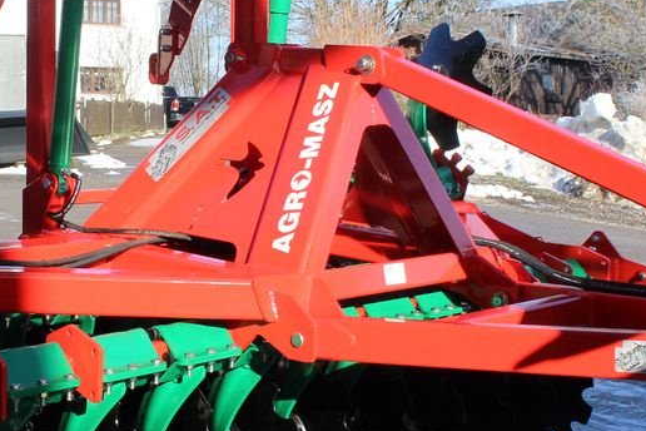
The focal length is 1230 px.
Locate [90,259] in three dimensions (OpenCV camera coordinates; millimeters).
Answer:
(-664, 128, 3481)

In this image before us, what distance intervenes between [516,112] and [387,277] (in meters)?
0.62

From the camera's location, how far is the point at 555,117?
2889 cm

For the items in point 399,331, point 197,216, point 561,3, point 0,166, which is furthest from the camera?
point 561,3

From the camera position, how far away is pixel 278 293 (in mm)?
3206

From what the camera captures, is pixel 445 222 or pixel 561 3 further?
pixel 561 3

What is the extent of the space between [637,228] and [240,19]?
36.6ft

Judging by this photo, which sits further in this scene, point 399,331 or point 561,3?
point 561,3

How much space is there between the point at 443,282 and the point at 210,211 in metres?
0.75

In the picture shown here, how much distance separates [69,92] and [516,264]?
160 cm

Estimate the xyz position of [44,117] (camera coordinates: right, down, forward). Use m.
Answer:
(-0.99, -0.35, 4.29)

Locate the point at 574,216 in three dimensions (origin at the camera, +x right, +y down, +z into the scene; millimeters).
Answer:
(2959, 4, 15211)

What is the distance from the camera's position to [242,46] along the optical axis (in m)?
4.03

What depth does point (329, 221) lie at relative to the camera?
3.36 metres

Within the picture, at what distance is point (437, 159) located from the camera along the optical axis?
4.86m

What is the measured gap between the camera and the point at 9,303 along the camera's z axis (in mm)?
3214

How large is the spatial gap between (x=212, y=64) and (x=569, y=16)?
9708mm

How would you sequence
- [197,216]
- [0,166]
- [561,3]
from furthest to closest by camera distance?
1. [561,3]
2. [0,166]
3. [197,216]

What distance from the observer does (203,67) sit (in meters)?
31.4

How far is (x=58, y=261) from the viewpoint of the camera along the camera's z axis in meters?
3.44

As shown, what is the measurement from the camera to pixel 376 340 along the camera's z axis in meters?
3.06

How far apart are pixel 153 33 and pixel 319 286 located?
83.2 feet

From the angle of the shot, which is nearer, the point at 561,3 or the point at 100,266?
the point at 100,266
